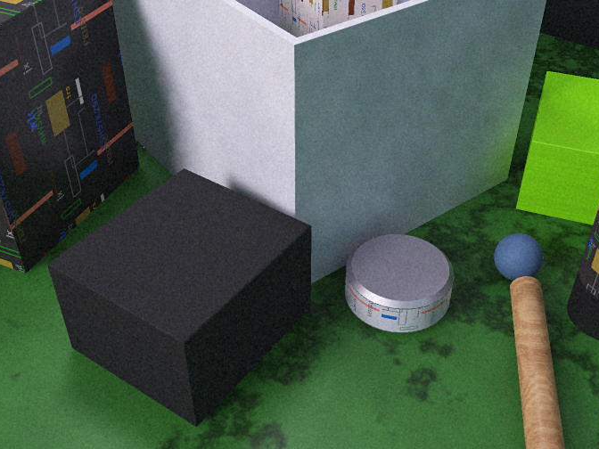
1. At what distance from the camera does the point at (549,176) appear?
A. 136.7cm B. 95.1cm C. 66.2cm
C
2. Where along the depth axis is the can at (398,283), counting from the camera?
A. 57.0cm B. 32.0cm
A
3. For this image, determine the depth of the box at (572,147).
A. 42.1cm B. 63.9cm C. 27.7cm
B
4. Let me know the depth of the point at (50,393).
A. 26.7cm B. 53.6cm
B
